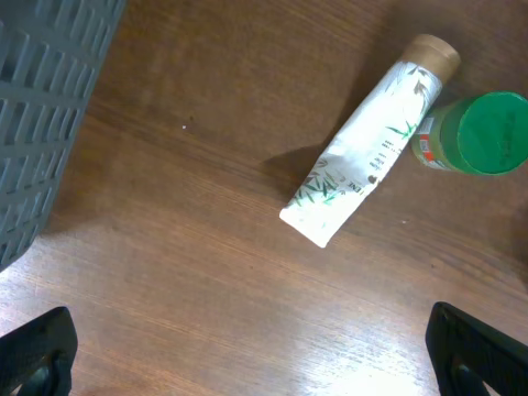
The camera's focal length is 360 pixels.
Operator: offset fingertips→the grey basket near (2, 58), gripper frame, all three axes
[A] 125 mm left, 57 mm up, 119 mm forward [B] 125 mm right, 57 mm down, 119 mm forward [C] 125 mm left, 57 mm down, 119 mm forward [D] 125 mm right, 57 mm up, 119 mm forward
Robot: A
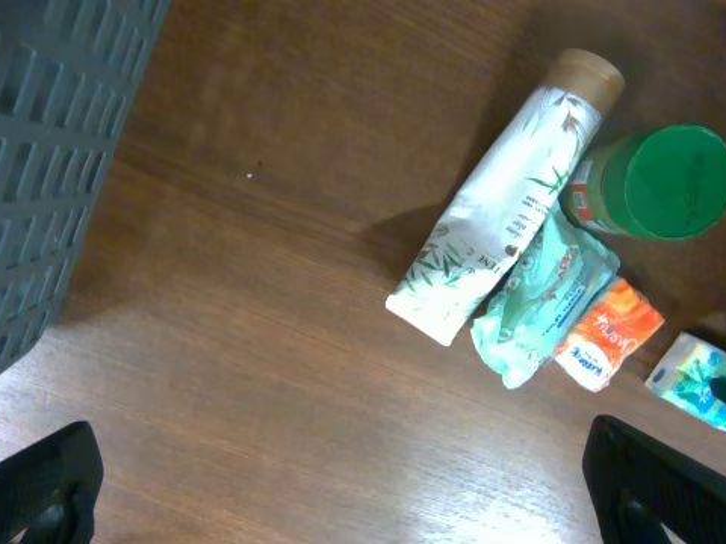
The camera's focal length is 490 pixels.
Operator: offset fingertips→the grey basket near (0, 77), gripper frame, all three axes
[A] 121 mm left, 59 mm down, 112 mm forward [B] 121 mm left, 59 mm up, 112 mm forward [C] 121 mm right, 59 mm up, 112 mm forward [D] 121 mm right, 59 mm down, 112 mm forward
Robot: B
